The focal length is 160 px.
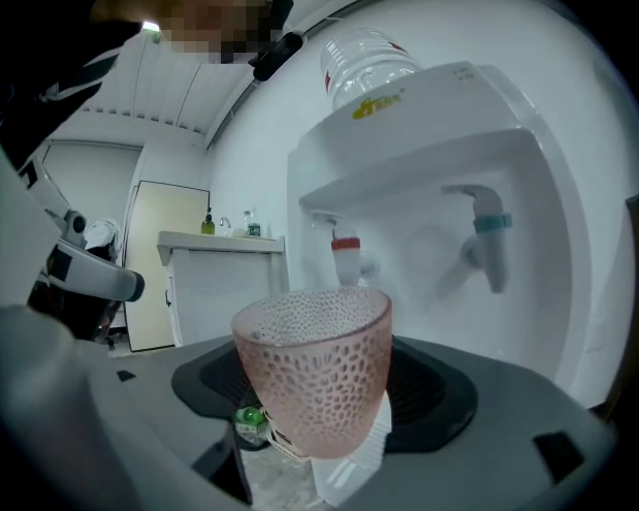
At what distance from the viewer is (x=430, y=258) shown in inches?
4.90

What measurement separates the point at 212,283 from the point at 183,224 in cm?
147.5

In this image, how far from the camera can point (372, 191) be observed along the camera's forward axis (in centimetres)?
15.6

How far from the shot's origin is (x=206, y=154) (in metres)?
1.758

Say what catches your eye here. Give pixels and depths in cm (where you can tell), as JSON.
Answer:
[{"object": "cup", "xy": [318, 366], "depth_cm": 4.5}, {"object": "blue tap", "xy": [487, 236]}, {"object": "red tap", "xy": [347, 257], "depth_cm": 12.3}]

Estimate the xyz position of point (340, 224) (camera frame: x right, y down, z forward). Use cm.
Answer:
(1.7, -2.6, 12.9)

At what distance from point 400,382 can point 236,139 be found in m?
1.925

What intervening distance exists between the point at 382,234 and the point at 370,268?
0.123ft

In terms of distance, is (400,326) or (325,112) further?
(325,112)

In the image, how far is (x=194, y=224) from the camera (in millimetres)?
1468

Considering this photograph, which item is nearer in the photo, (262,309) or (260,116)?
(262,309)

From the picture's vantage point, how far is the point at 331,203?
0.598 feet

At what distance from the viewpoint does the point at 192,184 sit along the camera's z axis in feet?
5.192

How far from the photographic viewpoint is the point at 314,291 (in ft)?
0.328

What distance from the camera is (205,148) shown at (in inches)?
68.60

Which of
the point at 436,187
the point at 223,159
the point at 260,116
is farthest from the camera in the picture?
the point at 223,159

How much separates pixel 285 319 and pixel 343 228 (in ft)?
0.271

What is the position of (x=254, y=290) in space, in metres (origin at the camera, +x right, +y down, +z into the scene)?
(-0.281, 0.152, 0.635)
